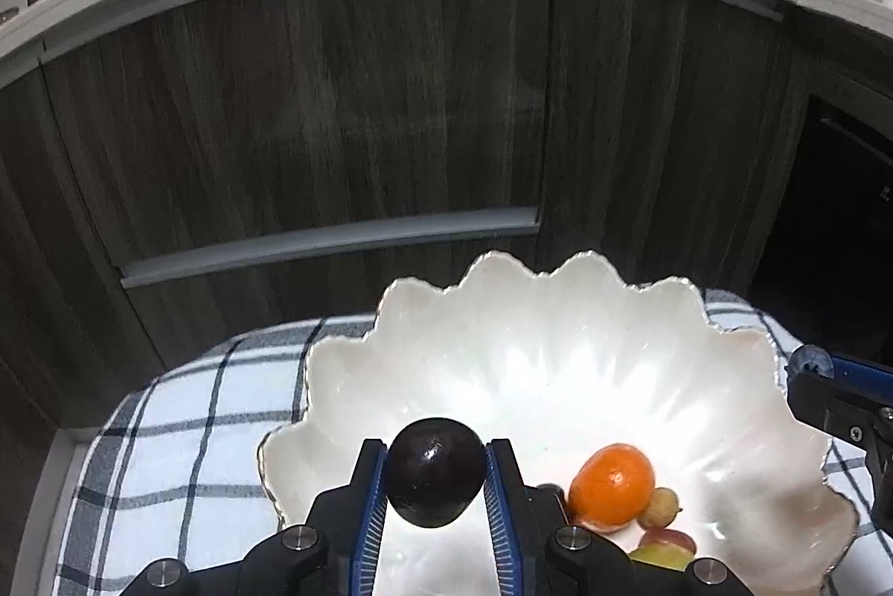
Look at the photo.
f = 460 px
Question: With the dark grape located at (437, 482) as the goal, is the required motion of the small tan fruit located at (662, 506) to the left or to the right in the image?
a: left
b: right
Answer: a

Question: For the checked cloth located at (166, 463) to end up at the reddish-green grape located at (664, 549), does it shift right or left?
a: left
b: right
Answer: b

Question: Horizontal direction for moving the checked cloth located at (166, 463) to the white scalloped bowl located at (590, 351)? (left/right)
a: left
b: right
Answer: b

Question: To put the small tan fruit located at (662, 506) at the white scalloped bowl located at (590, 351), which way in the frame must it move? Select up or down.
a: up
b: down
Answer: a

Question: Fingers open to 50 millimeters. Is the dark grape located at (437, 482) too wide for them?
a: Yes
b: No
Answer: b

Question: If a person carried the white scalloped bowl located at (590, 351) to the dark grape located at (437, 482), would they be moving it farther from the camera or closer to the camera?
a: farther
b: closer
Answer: b

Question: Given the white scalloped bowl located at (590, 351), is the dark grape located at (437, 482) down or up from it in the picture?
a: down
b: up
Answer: a

